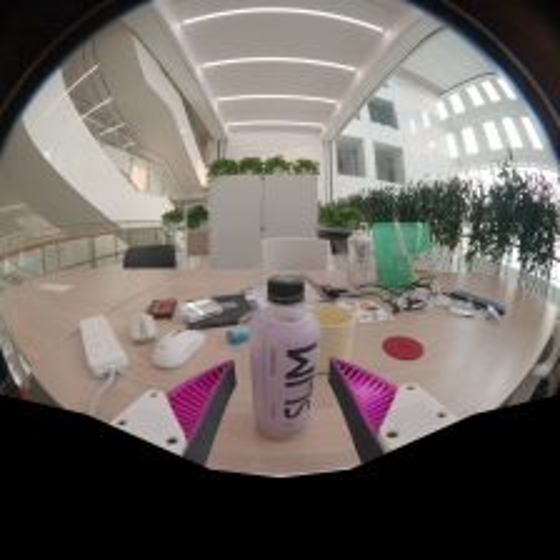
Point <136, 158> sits 3.449 m from the camera.
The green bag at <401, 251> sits 0.759 m from the camera.
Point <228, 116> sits 5.851 m from the camera.
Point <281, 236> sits 3.073 m from the camera.
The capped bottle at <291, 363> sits 0.165 m from the camera.
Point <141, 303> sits 0.577 m from the camera.
